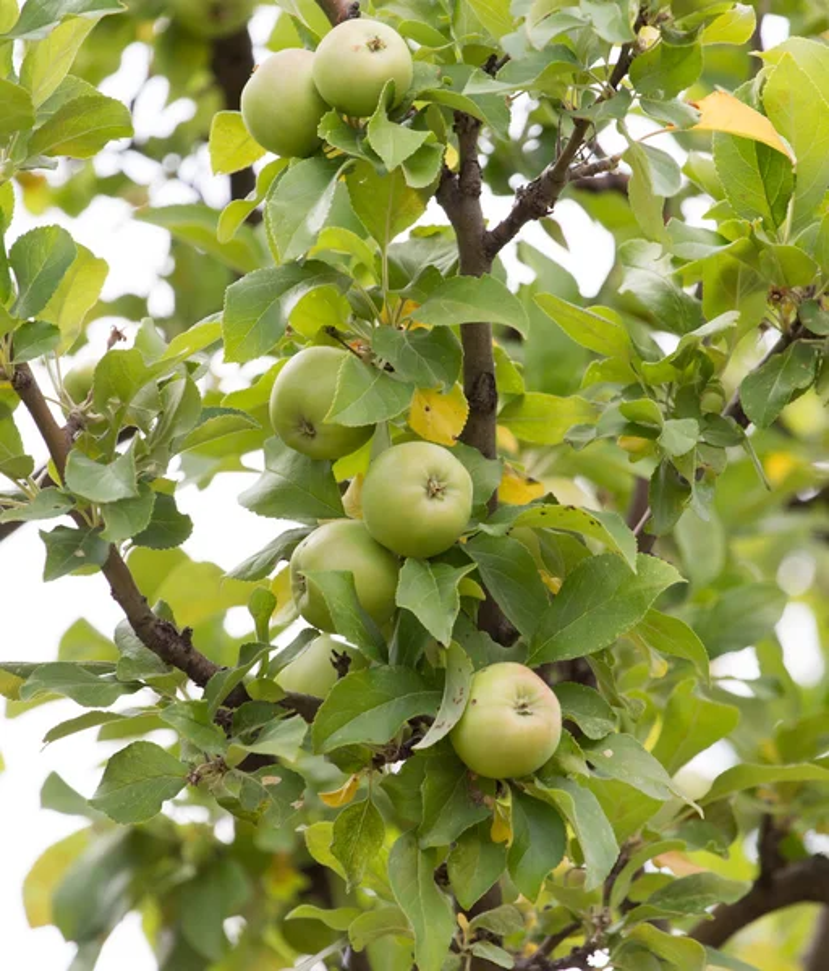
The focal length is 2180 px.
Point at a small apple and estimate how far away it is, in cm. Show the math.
Pixel: (507, 722)
Endpoints: (489, 777), (527, 667)
Size in the image = √((527 - 489)² + (777 - 667)²) = 116 px
Real size ≈ 6.0 cm
Depth = focal length × real size / size in the image = 2180 × 6.0 / 116 = 112.8 cm
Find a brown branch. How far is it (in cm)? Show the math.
Pixel: (122, 575)
Endpoints: (12, 377), (229, 704)
Size in the image = √((229 - 12)² + (704 - 377)²) = 392 px
Real size ≈ 21.4 cm
Depth = focal length × real size / size in the image = 2180 × 21.4 / 392 = 119.0 cm
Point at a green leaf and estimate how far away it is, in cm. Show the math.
Pixel: (599, 606)
Endpoints: (531, 652), (664, 562)
Size in the image = √((664 - 531)² + (652 - 562)²) = 161 px
Real size ≈ 8.6 cm
Depth = focal length × real size / size in the image = 2180 × 8.6 / 161 = 116.4 cm
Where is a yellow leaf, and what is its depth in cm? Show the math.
Pixel: (737, 120)
Endpoints: (692, 102), (794, 157)
Size in the image = √((794 - 692)² + (157 - 102)²) = 116 px
Real size ≈ 6.3 cm
Depth = focal length × real size / size in the image = 2180 × 6.3 / 116 = 118.4 cm
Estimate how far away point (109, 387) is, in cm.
118.8
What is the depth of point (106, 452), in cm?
118.2
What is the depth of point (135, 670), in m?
1.192
